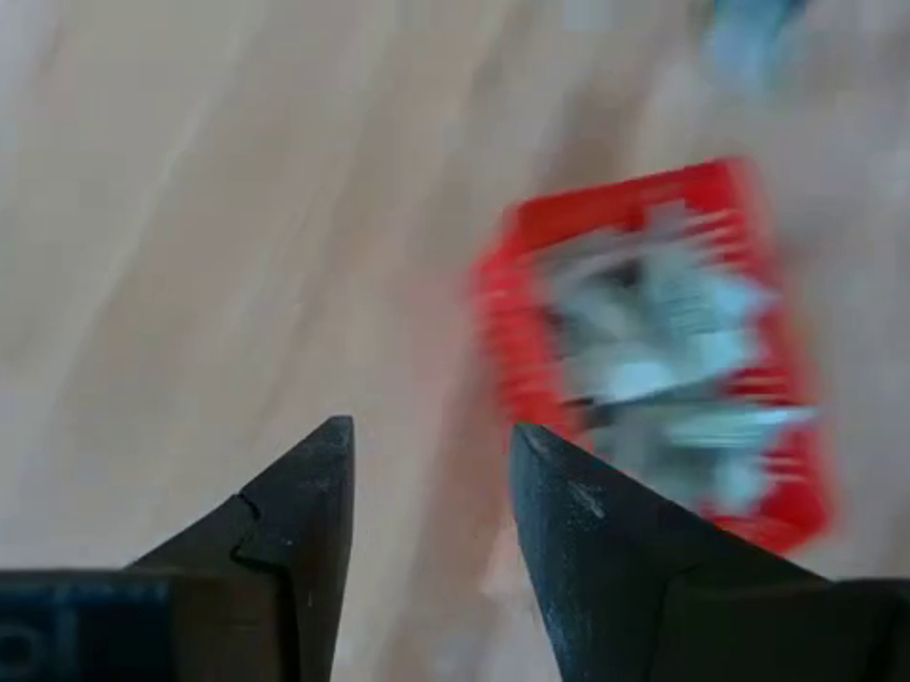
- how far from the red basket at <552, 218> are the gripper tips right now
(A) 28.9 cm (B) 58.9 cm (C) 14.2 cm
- C
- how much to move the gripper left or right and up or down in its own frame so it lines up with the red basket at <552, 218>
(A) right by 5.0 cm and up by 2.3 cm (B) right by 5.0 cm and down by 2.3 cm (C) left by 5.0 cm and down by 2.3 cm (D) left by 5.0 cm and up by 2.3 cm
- A
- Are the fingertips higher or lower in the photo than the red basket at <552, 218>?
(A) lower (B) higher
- A
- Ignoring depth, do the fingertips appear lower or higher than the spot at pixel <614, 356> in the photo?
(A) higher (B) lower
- B
